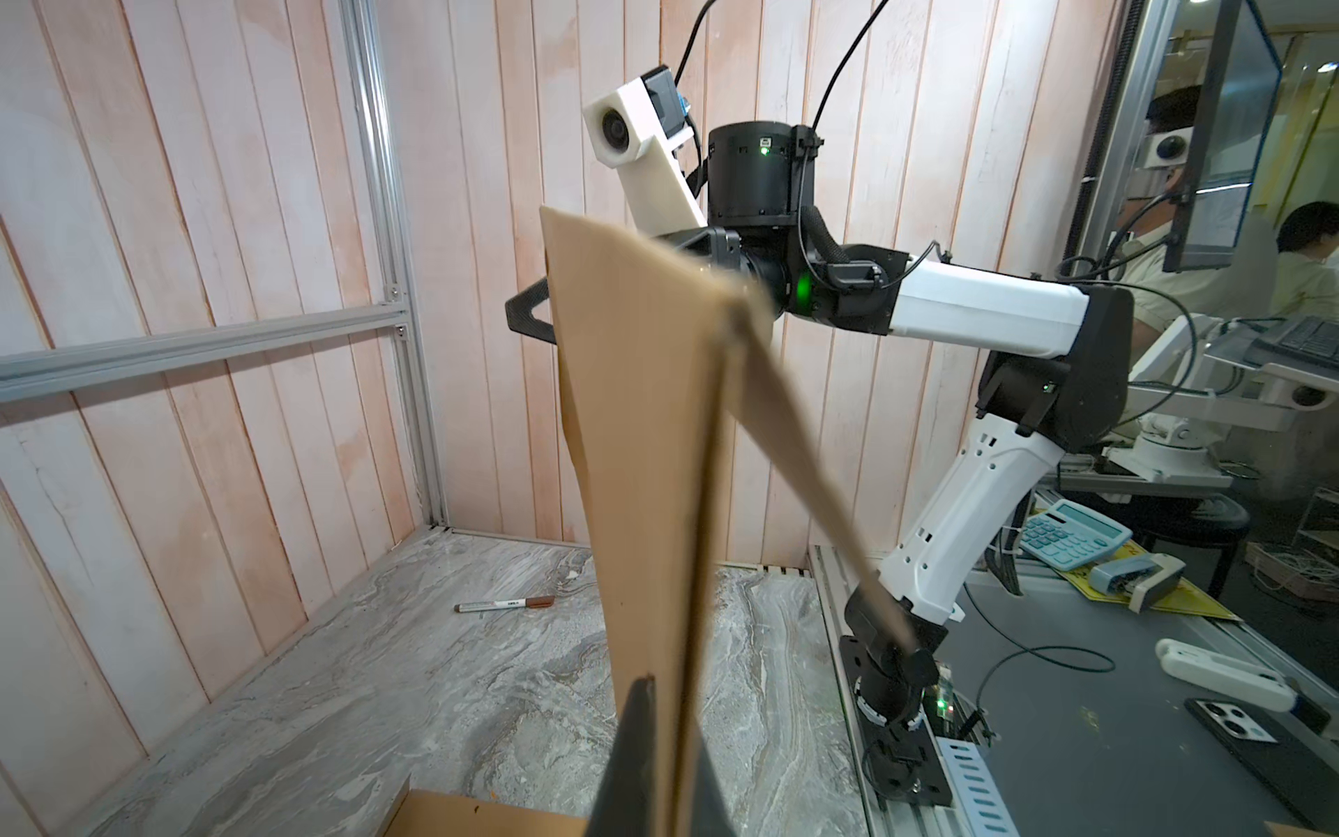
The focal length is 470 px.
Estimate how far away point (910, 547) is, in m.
0.488
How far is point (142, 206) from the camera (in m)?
0.482
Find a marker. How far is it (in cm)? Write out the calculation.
Pixel: (508, 604)
Opposite edges: (454, 607), (555, 600)
Apparent size = sqrt((555 - 454)^2 + (607 - 600)^2) = 101 px
Physical size ≈ 14.4 cm
Depth = focal length * physical size / apparent size = 470 * 14.4 / 101 = 67.0 cm
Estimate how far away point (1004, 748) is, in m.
0.493
